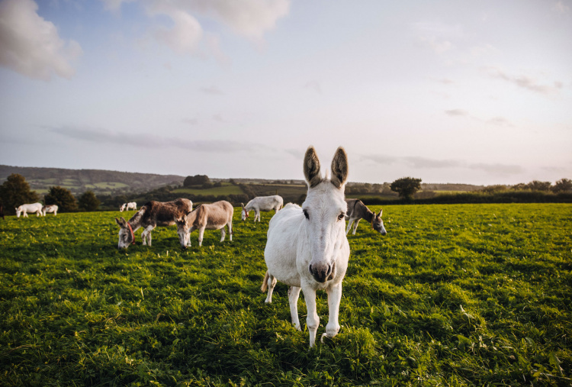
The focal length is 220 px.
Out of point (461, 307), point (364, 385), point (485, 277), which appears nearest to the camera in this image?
point (364, 385)

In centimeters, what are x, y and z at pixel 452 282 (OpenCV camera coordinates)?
(475, 255, 639)

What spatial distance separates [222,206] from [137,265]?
5.84 meters

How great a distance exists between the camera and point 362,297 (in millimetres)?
5676

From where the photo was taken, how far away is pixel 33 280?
23.9 feet

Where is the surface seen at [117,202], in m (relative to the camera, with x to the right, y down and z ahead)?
(-46.55, 2.53, 62.06)

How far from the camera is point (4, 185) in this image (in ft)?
163

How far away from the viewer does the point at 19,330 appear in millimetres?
4715

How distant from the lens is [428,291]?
5934 millimetres

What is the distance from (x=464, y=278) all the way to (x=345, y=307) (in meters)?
4.17

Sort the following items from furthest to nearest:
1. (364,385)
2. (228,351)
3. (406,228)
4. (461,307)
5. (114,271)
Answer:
(406,228)
(114,271)
(461,307)
(228,351)
(364,385)

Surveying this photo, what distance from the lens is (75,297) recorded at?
6.19m

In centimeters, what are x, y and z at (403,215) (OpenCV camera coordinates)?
(1056, 198, 2009)

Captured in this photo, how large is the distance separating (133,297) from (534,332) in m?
9.13

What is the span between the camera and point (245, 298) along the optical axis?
5875 millimetres

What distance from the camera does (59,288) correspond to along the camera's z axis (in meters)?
6.85

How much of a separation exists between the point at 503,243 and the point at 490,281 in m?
5.53

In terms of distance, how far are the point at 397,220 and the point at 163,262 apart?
15.8m

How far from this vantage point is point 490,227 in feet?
44.1

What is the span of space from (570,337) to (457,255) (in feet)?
15.5

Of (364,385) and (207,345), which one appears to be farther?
(207,345)

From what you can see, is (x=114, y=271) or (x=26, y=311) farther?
(x=114, y=271)
